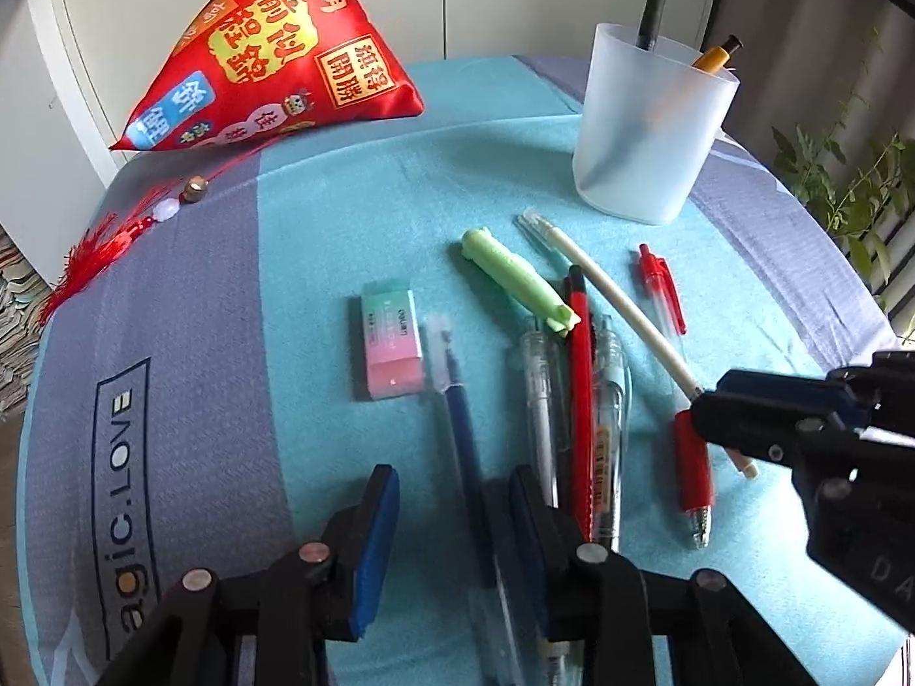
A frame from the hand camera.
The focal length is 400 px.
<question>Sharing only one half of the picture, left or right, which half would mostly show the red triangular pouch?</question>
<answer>left</answer>
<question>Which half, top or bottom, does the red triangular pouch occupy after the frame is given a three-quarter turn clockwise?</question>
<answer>bottom</answer>
